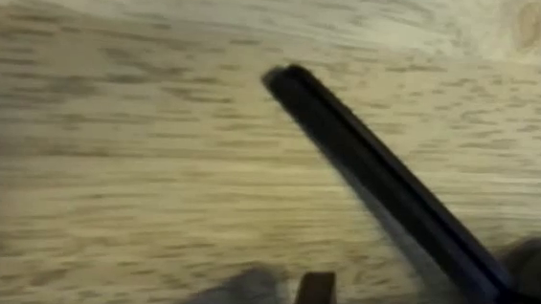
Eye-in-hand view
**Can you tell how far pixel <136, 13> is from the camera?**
About 147 millimetres.

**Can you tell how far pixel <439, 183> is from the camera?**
About 175 millimetres.

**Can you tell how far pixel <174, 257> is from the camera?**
About 156 millimetres.

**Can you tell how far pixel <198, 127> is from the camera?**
About 153 millimetres.

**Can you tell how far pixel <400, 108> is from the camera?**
About 168 millimetres.

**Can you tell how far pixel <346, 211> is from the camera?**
About 167 millimetres.

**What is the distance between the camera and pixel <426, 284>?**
Its depth is about 178 millimetres.

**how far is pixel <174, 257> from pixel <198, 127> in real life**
I get 28 millimetres.

